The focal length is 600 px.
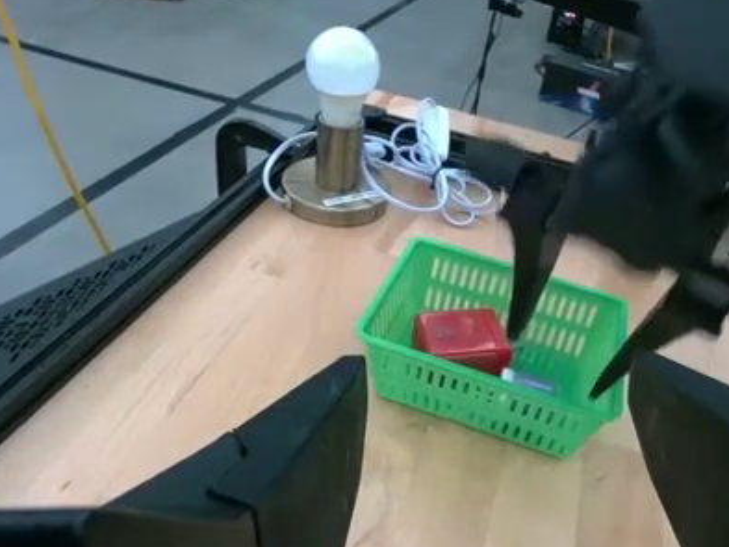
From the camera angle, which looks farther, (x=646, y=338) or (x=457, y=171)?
(x=457, y=171)

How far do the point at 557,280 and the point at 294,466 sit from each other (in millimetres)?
349

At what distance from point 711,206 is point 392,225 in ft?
1.10

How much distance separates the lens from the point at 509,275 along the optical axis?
1.321ft

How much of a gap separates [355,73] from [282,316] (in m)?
0.20

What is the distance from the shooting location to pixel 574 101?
3.02 metres

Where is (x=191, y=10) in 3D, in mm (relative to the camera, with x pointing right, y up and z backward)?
(-974, 1512, -3564)

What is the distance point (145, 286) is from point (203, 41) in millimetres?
3085

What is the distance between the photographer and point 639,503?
326mm

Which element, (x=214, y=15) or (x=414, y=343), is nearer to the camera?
(x=414, y=343)

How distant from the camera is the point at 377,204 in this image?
52.9cm

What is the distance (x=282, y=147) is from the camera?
1.824ft

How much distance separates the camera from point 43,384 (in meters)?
0.36

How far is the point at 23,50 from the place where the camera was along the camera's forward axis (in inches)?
112.36

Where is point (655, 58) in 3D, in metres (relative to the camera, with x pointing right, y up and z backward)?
(0.093, 0.069, -0.182)

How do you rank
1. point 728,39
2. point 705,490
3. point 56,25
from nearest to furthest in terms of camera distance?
point 705,490 → point 728,39 → point 56,25

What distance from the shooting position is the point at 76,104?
8.157ft
